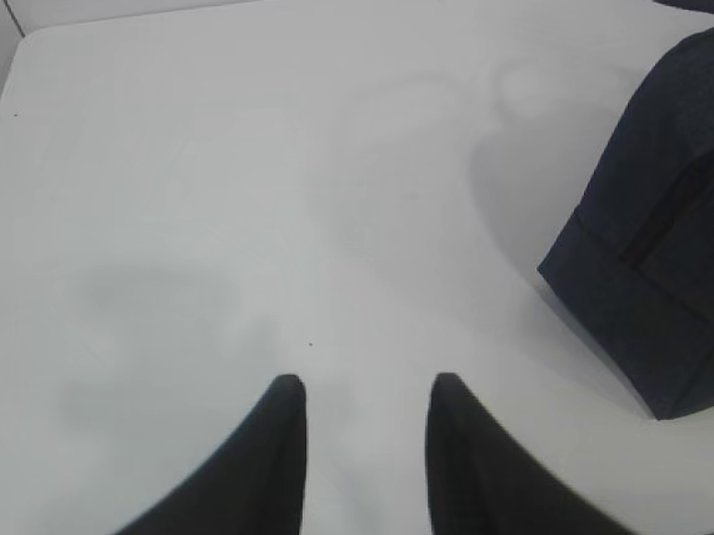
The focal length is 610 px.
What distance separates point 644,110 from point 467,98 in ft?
0.939

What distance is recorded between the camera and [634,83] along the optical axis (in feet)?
1.800

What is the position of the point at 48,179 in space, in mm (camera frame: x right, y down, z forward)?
(-259, -74, 518)

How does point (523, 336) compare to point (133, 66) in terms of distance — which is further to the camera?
point (133, 66)

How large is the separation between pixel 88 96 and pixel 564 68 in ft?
1.462

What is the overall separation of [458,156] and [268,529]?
1.490 feet

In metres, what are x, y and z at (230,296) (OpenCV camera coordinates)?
(-0.090, 0.021, 0.437)

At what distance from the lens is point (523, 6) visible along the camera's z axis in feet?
2.068

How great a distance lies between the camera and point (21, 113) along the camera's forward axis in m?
0.573

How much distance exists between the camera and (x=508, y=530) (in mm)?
70

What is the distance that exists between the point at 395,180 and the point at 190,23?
317mm

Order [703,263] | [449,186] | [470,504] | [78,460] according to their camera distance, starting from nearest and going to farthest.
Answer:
[470,504], [703,263], [78,460], [449,186]

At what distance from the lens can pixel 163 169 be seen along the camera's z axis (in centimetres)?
51.8

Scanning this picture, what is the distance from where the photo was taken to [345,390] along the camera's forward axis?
389 millimetres

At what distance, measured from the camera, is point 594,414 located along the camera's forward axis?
14.62 inches

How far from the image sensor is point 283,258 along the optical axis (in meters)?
0.455

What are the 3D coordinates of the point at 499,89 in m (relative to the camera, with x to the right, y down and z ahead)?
(0.128, -0.161, 0.555)

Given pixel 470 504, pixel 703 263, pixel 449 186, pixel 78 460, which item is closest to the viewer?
pixel 470 504

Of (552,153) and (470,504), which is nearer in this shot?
(470,504)

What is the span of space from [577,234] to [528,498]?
0.943ft

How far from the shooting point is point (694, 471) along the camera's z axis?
34.9cm

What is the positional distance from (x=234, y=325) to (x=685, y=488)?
0.943 ft

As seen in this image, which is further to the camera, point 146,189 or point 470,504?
point 146,189
